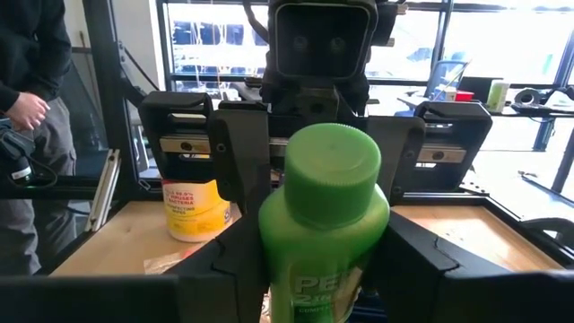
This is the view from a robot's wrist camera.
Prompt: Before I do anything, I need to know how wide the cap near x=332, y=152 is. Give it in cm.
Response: 2.2 centimetres.

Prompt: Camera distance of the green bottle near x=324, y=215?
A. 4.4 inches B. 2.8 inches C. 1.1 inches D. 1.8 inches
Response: B.

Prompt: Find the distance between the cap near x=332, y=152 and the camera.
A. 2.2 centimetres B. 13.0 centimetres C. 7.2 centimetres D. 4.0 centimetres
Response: C.

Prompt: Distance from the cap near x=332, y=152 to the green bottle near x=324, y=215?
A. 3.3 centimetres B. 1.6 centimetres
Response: B.

